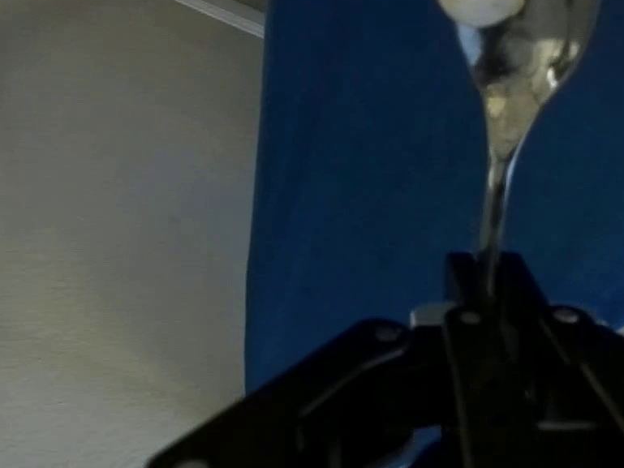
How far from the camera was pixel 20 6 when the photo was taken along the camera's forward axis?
3.383ft

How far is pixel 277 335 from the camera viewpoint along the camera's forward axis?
0.437 metres

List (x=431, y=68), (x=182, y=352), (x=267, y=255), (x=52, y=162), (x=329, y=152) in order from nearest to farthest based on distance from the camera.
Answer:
(x=431, y=68)
(x=329, y=152)
(x=267, y=255)
(x=182, y=352)
(x=52, y=162)

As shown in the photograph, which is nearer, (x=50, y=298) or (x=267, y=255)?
(x=267, y=255)

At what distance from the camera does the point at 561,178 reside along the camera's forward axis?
30.4 centimetres

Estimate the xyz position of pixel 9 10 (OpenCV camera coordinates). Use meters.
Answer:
(-0.483, -0.361, 1.012)

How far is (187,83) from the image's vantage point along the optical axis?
38.24 inches

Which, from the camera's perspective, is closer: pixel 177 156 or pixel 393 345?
pixel 393 345

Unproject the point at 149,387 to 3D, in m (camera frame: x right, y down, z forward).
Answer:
(-0.142, 0.136, 0.552)

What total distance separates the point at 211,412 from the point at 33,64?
625 millimetres

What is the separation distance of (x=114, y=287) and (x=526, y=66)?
1.830ft

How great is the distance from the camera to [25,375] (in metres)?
0.542

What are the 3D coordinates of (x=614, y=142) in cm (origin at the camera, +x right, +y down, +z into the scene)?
(15.2, -4.6, 28.4)

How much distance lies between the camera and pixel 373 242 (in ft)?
1.197

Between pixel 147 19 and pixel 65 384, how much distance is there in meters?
0.778

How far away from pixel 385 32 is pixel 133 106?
26.03 inches

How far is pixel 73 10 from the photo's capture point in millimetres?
1067

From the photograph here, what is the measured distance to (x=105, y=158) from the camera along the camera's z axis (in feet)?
2.553

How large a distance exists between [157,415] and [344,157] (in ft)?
1.038

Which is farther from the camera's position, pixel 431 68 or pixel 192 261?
pixel 192 261

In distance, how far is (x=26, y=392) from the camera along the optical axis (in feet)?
1.737

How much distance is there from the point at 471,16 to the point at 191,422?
47.6cm

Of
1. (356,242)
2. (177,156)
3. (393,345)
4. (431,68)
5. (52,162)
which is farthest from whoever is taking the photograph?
(177,156)
